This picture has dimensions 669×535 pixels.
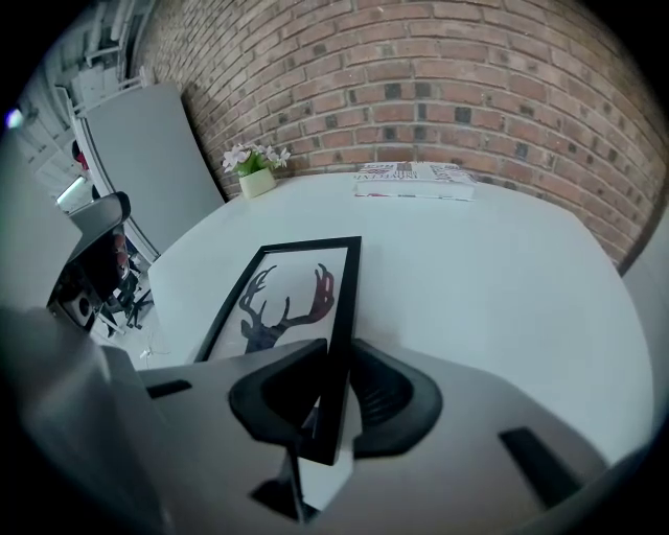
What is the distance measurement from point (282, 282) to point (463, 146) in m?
0.524

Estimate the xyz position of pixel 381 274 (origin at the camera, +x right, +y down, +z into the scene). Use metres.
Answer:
(0.046, 0.014, 0.176)

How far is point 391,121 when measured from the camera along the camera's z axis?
1.092ft

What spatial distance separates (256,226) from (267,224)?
29mm

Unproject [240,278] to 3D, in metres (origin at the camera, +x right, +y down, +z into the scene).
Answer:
(-0.128, 0.021, 0.184)

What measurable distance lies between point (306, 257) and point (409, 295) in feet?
0.394

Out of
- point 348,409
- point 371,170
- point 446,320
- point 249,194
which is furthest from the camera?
point 249,194

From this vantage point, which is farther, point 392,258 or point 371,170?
point 371,170

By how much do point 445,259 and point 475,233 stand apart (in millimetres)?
88

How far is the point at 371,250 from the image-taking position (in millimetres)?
206

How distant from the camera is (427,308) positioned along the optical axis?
138mm

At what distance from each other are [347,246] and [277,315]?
107 mm

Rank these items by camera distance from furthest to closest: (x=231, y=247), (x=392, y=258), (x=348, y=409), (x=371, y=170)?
(x=371, y=170) → (x=231, y=247) → (x=392, y=258) → (x=348, y=409)

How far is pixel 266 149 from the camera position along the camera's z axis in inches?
16.79

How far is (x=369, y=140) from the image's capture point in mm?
396

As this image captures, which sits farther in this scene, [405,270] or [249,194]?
[249,194]

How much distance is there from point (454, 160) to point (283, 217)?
472mm

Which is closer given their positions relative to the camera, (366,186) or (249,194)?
(366,186)

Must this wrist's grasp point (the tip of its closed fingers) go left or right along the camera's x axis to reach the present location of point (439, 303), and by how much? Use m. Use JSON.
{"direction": "right", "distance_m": 0.105}

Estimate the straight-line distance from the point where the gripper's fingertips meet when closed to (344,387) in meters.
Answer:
0.042

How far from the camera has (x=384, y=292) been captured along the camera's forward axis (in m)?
0.160

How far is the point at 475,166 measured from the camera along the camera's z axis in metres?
0.313

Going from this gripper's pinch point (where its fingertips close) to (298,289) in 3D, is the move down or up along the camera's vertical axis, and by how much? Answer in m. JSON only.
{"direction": "up", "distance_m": 0.025}

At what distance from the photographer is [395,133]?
1.155 feet

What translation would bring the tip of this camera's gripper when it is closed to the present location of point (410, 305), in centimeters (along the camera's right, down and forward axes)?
(7.5, -1.1, 3.7)

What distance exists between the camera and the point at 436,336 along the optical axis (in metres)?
0.118

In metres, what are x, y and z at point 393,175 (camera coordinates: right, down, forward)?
(0.114, -0.187, 0.303)
